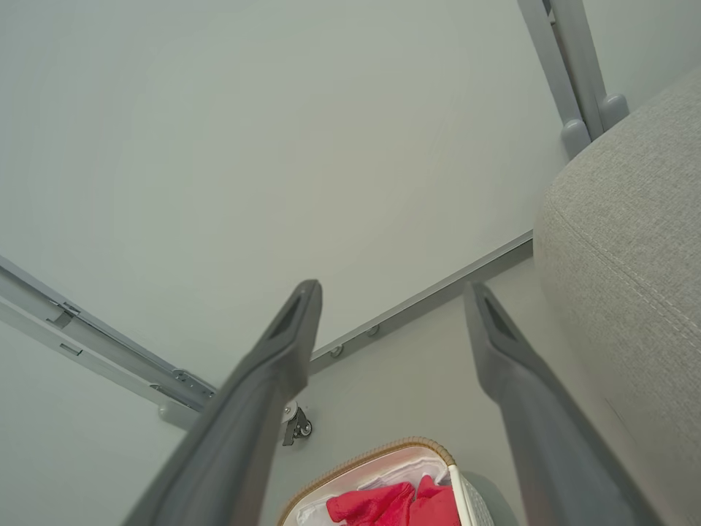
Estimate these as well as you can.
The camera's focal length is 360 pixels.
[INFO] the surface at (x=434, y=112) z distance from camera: 0.545 meters
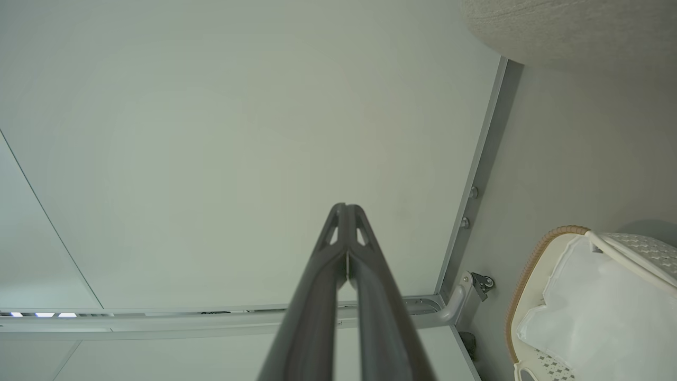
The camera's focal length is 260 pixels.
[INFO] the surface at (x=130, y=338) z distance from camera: 0.742 meters
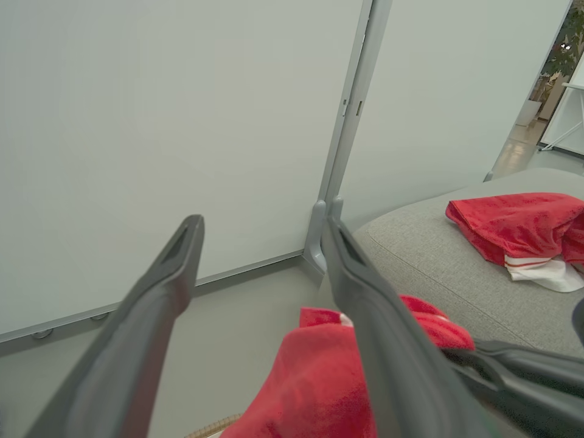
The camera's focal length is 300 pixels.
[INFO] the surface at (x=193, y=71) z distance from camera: 0.456 meters
